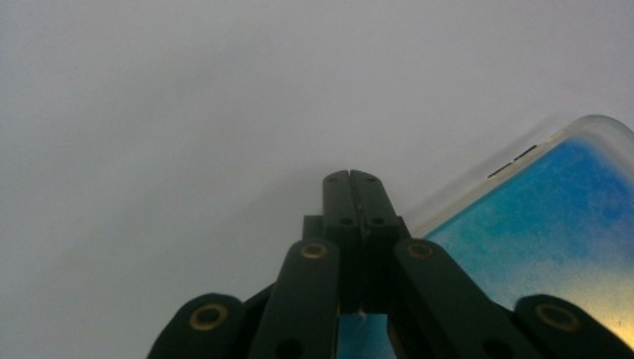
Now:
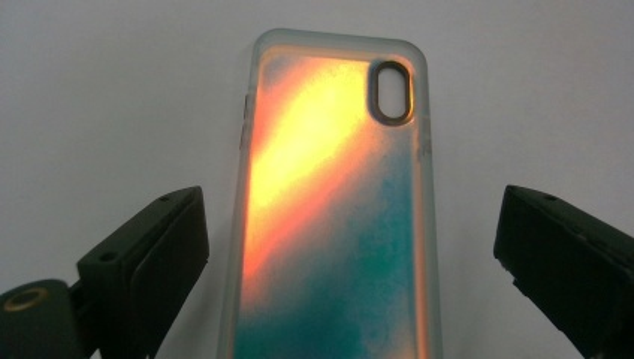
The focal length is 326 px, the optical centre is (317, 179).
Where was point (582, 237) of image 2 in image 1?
on the gripper
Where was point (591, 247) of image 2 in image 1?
on the gripper
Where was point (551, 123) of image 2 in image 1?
out of view
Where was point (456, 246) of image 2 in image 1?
out of view
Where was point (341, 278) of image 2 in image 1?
out of view
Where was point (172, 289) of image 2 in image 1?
on the gripper
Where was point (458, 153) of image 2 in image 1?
out of view
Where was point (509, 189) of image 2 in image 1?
on the gripper
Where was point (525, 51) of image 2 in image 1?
out of view
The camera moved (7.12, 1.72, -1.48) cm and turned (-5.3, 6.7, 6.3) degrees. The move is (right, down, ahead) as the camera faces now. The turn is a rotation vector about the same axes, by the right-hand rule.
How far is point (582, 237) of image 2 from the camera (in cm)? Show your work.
In image 1: it moves with the camera, so can't triangulate
Depth: about 6.6 cm
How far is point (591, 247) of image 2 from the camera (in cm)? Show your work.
In image 1: it moves with the camera, so can't triangulate
Depth: about 6.4 cm
